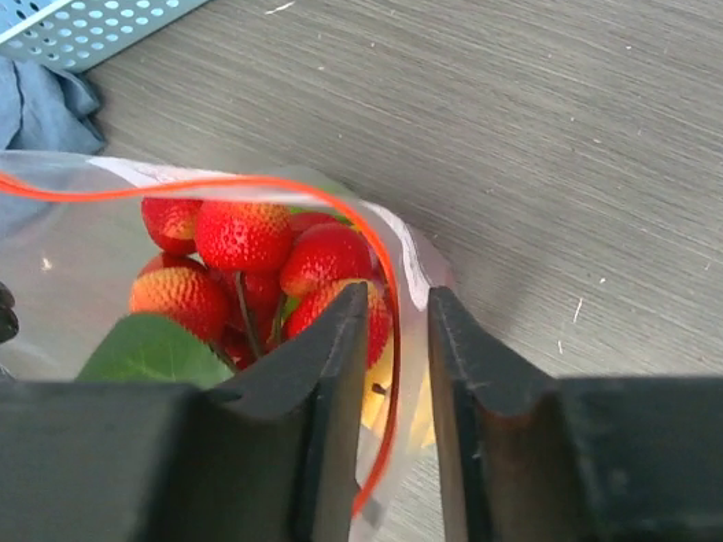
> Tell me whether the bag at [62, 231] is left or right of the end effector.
left
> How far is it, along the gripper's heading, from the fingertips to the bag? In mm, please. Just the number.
209
